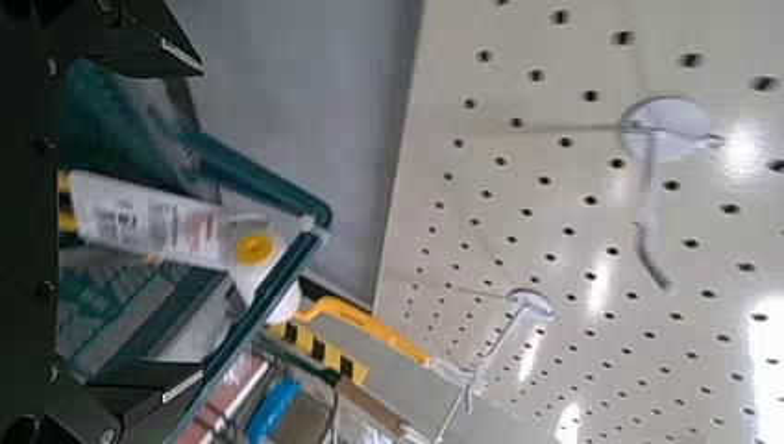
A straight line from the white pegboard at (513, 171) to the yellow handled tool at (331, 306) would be one hundred sixty-eight millimetres long.
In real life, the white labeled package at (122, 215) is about one hundred eleven millimetres long.
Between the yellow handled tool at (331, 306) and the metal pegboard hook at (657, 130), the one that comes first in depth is the metal pegboard hook.
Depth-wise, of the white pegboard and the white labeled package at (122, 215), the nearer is the white pegboard.
